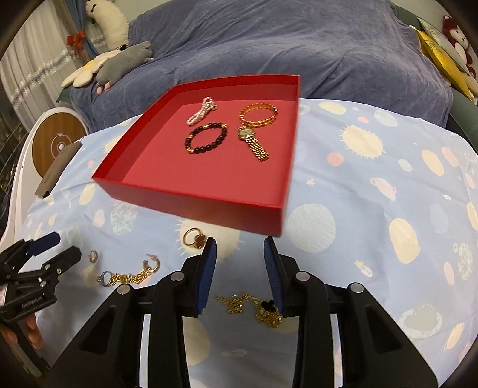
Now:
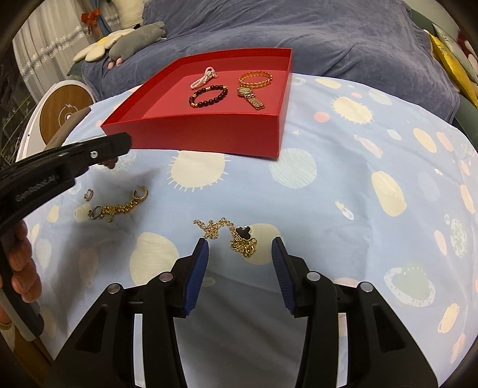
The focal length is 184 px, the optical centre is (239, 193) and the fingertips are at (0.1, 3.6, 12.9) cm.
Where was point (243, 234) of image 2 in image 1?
[268, 307]
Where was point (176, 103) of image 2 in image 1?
[172, 145]
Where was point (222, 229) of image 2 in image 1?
[247, 304]
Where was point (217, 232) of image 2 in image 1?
[242, 307]
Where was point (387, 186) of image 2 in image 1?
[403, 234]
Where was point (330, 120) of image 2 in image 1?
[344, 163]
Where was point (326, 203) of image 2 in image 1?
[346, 264]
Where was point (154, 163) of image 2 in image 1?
[160, 227]
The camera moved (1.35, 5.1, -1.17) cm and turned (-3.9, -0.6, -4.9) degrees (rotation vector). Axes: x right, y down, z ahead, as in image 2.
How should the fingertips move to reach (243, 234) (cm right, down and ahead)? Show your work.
Same point in image 1: (268, 307)
Lens distortion: too large to triangulate
Depth ≈ 14.0 cm
Right of the camera = (x − centre x) × depth ÷ focal length = (243 − 239) × 14.0 ÷ 184 = 0.3 cm
Down from the camera = (y − centre y) × depth ÷ focal length = (234 − 193) × 14.0 ÷ 184 = 3.1 cm
From the fingertips = (right, down, depth) − fingertips = (0.3, 3.1, 14.0) − (0.1, 3.6, 12.9) = (0.2, -0.5, 1.1) cm
Is that point where the fingertips would close? maybe
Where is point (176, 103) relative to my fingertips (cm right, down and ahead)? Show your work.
Same point in image 1: (172, 145)
Lens distortion: too large to triangulate
Depth ≈ 26.8 cm
Right of the camera ≈ -10.5 cm
Down from the camera ≈ -15.1 cm
From the fingertips = (right, down, depth) − fingertips = (-10.5, -15.1, 26.8) − (0.1, 3.6, 12.9) = (-10.6, -18.7, 13.9) cm
Is that point where the fingertips would close? no
